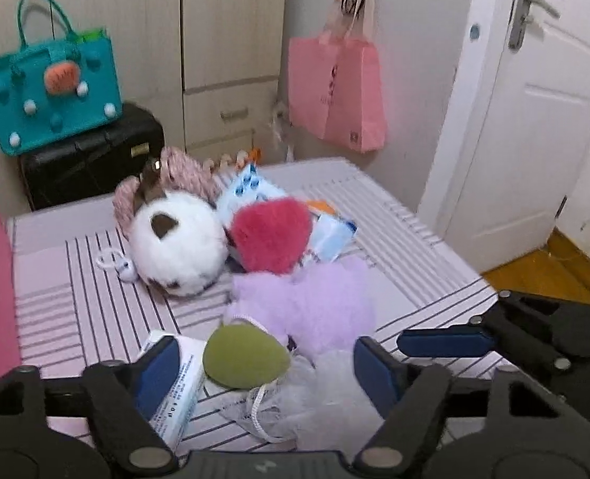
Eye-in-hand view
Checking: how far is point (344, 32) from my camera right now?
Maybe 0.901 meters.
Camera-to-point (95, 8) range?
Roughly 0.764 meters from the viewpoint.
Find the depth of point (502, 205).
About 1.107 meters from the camera.
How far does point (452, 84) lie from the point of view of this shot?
0.730 meters from the camera.
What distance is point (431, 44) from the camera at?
0.733 meters from the camera.
